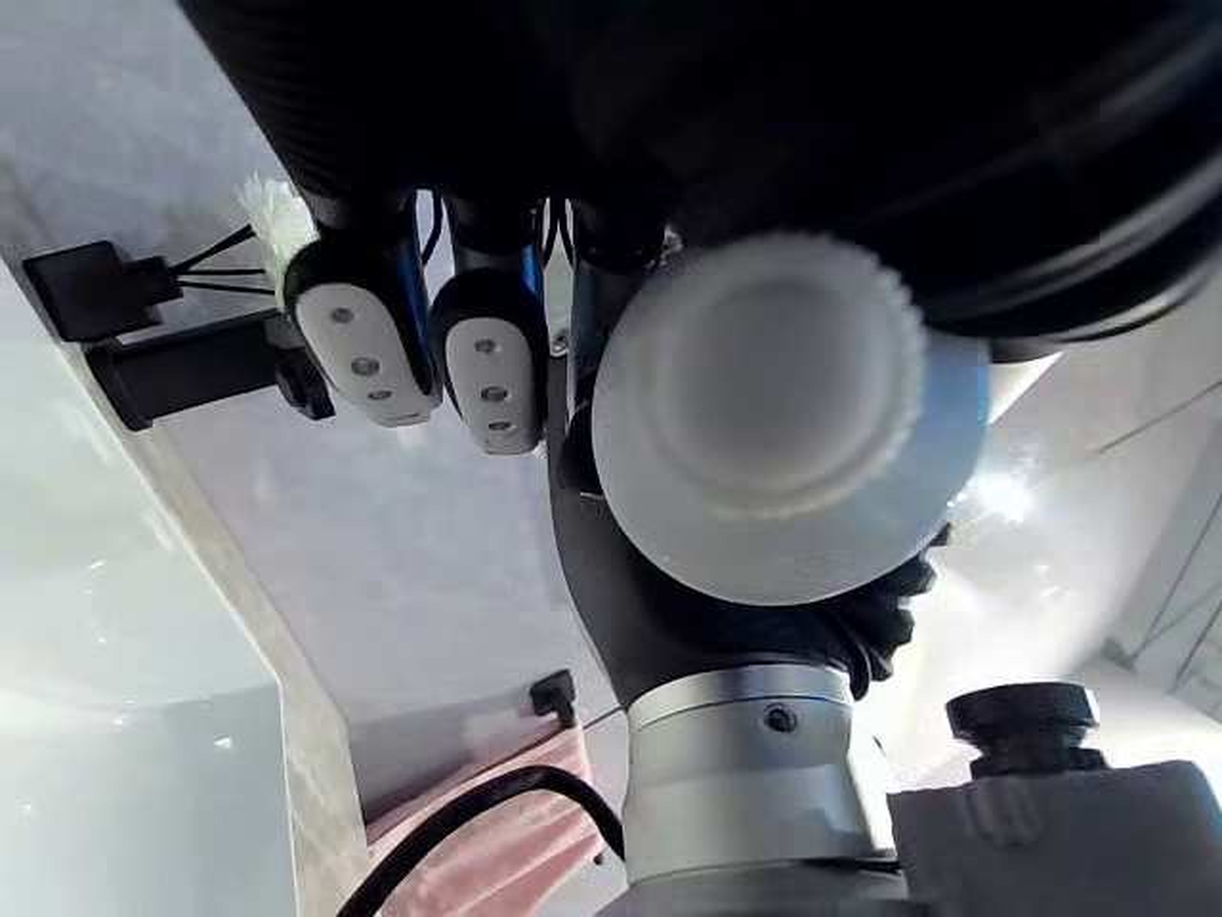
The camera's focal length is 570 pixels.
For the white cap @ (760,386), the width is 2.4 inches.
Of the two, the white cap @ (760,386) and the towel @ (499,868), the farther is the towel.
